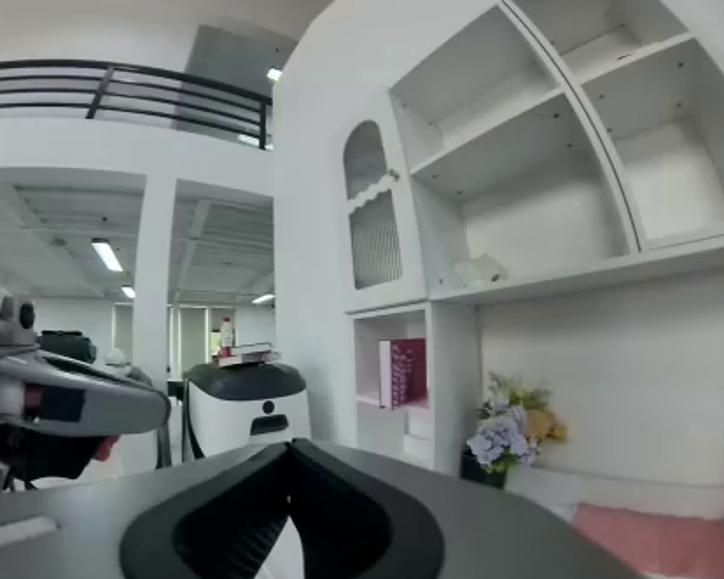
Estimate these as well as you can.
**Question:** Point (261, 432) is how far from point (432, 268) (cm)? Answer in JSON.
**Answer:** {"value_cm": 85.2}

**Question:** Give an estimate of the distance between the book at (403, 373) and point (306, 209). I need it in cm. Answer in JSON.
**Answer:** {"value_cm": 119.0}

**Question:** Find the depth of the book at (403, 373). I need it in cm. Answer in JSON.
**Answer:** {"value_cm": 63.9}

